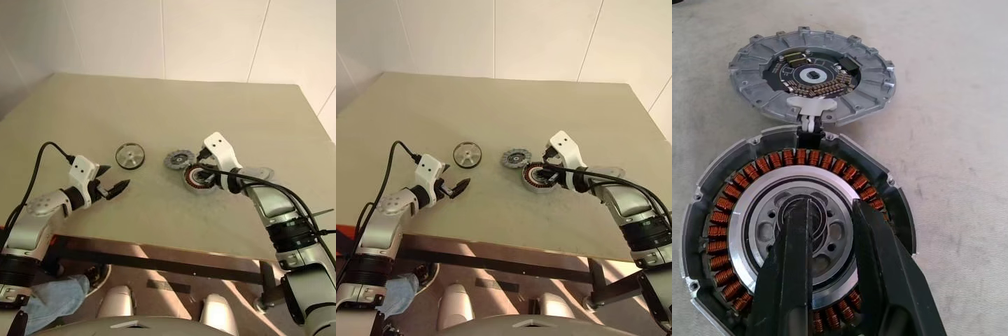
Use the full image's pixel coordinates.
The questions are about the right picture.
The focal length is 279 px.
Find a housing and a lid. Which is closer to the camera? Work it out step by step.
Housing: at (701, 210), depth ~ 11.4 cm
Lid: at (861, 87), depth ~ 14.7 cm
Depths: 11.4 < 14.7
Closer: housing
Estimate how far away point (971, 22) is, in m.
0.208
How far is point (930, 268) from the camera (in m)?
0.132
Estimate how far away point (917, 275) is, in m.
0.066
